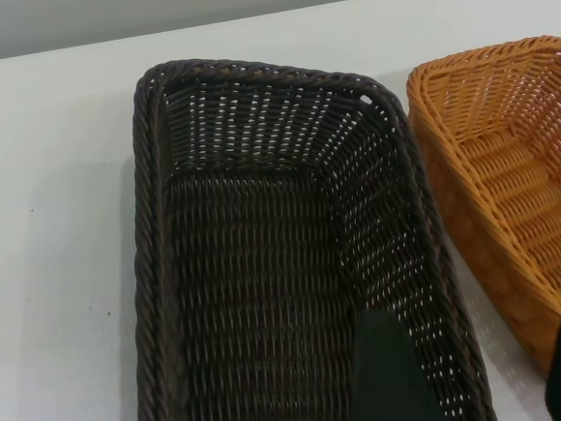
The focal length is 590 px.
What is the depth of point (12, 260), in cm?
43.5
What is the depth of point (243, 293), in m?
0.445
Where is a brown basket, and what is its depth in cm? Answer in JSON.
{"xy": [487, 105], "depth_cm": 56.3}
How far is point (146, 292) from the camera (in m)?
0.339
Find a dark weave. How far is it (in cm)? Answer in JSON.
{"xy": [286, 218], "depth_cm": 48.9}
